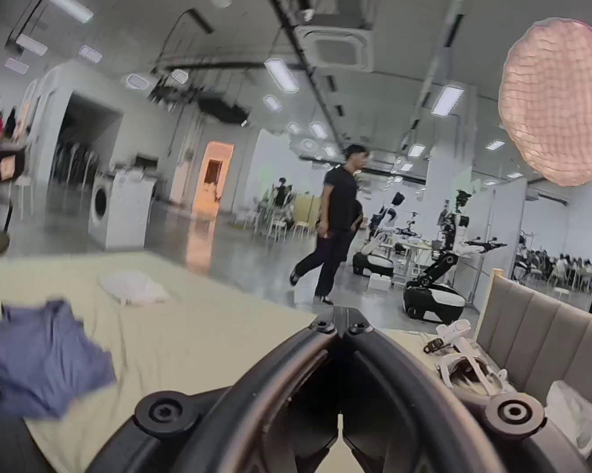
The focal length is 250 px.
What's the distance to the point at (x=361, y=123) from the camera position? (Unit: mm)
7905 mm
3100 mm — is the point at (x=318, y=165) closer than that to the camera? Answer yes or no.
no
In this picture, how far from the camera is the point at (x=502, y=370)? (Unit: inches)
24.7 in
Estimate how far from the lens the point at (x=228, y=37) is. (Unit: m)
5.459 m
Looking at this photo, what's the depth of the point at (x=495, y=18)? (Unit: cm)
230.5 cm
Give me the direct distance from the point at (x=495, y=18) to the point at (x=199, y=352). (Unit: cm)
592.1 cm
